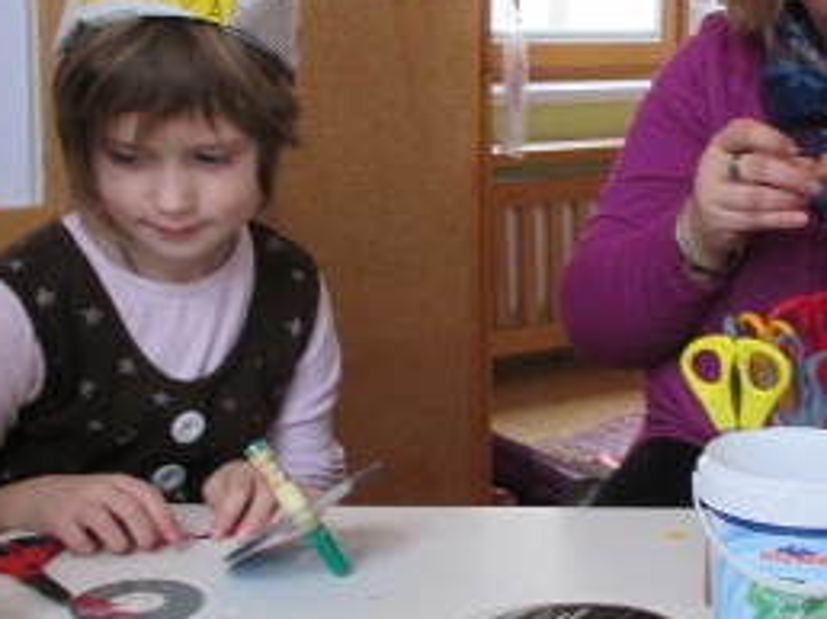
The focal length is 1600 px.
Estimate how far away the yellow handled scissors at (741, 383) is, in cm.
102.8
